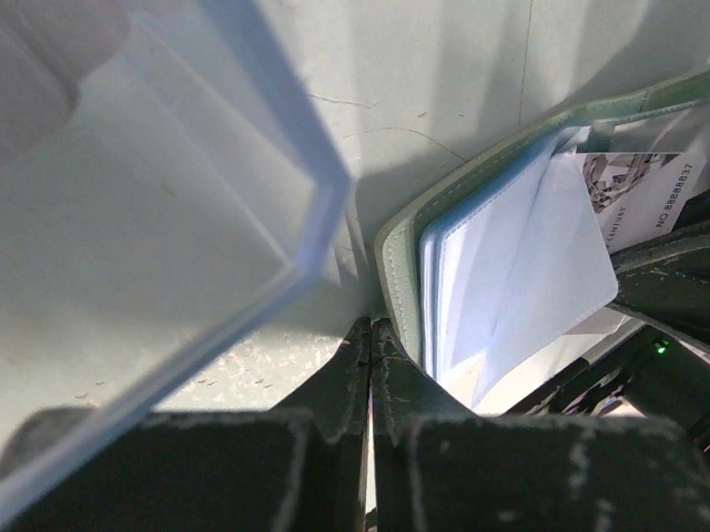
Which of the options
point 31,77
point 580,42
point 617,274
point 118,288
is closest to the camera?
point 31,77

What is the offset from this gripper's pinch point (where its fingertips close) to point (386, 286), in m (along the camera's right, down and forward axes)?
(0.004, -0.014, -0.018)

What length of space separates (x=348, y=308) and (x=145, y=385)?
0.057 metres

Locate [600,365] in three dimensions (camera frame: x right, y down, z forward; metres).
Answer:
(0.179, 0.072, 0.338)

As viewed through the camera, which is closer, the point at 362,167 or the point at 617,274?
the point at 362,167

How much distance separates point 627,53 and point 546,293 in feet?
0.269

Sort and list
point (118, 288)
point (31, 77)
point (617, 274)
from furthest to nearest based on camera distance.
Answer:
point (617, 274) > point (118, 288) > point (31, 77)

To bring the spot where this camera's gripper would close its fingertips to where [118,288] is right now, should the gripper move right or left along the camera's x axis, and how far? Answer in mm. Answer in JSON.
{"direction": "left", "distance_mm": 52}

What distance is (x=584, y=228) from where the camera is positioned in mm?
156

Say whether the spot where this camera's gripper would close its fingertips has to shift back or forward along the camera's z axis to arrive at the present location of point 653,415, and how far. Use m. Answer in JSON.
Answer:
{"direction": "forward", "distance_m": 0.192}

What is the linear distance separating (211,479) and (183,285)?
77 millimetres

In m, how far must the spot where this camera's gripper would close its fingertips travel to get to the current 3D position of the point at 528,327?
0.070

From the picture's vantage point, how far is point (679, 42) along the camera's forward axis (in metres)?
0.152

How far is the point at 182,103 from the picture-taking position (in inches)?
3.19

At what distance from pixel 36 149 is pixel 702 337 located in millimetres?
193

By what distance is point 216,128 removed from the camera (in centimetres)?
8.7

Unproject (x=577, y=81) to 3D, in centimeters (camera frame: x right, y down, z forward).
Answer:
(6.5, -5.4, 13.5)

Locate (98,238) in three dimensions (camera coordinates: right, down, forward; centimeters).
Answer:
(-4.6, -0.5, 8.7)

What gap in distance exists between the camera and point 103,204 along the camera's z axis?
8.4cm

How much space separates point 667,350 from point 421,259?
1.074 feet

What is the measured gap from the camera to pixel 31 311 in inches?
3.49

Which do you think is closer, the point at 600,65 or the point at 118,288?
the point at 118,288

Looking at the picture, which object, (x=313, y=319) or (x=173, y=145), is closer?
(x=173, y=145)

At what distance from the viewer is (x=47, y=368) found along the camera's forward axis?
9.8cm

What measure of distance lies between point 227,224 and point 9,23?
0.155 feet

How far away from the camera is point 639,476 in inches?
1.19

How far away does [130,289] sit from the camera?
0.097 metres
